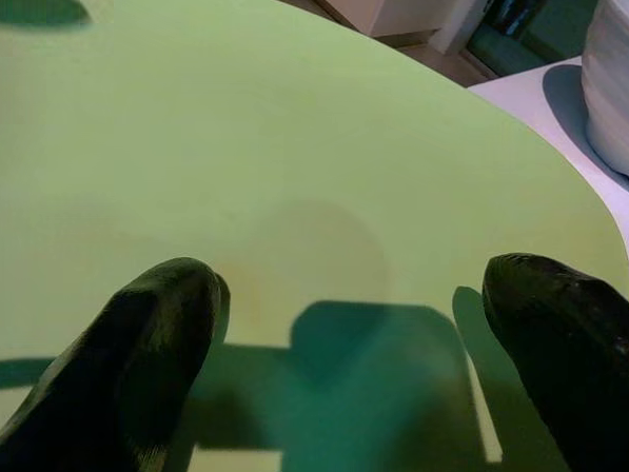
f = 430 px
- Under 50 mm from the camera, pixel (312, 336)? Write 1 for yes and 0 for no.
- 0
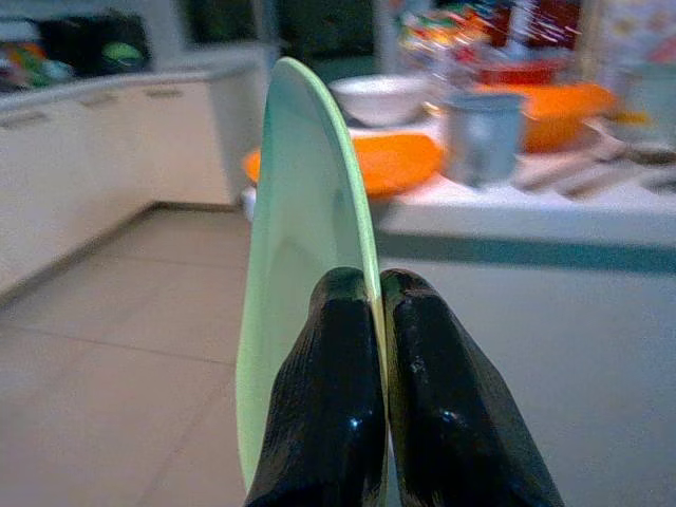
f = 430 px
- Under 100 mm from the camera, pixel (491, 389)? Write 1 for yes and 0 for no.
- 1
